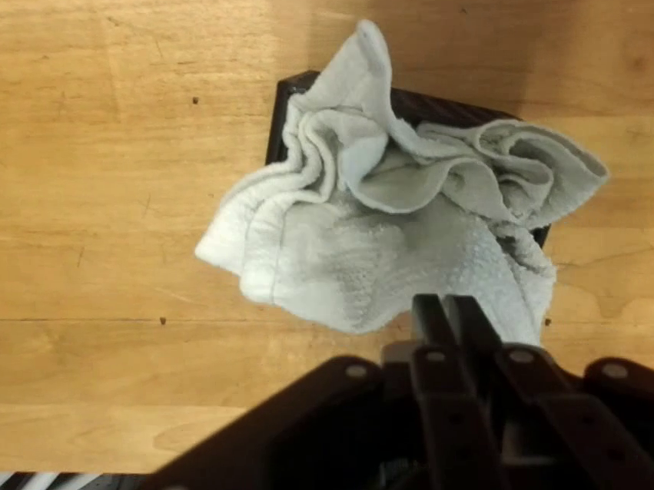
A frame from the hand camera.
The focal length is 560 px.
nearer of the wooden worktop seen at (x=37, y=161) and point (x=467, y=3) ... Point (x=467, y=3).
